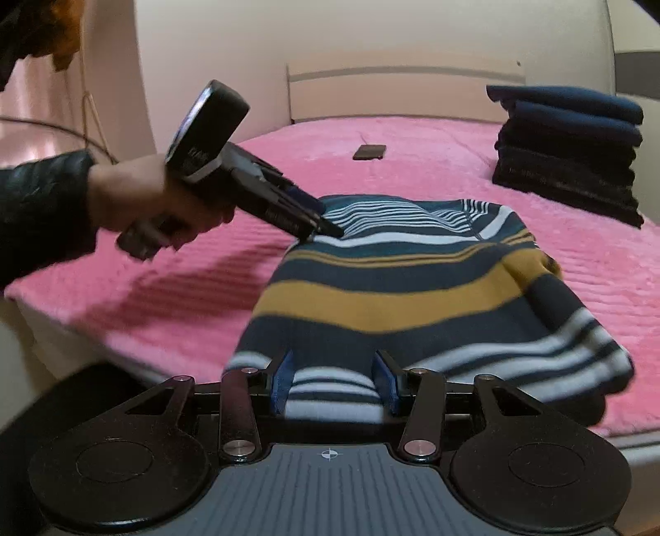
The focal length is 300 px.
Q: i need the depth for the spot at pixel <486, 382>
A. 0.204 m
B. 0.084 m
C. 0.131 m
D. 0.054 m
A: B. 0.084 m
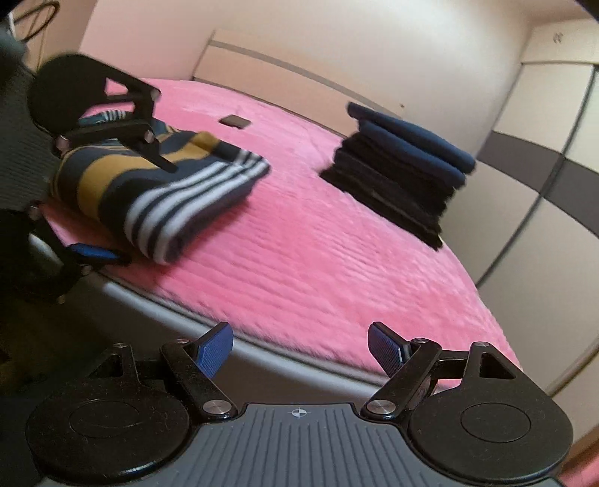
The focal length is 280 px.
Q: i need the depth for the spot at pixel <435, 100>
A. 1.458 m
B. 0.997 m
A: A. 1.458 m
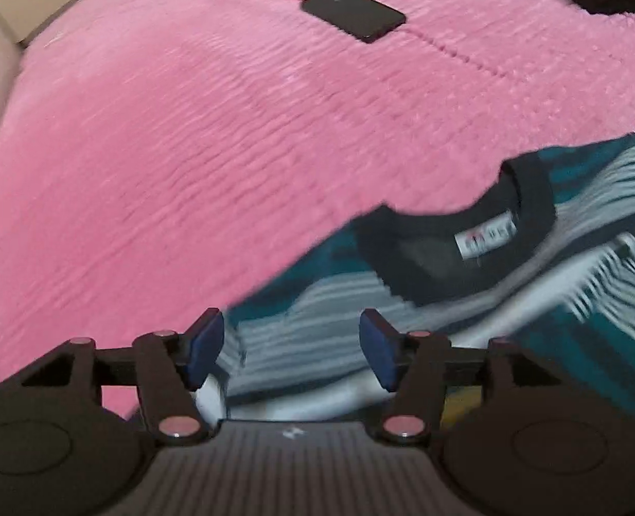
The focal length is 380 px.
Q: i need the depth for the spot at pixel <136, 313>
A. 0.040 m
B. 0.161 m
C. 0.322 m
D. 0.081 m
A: C. 0.322 m
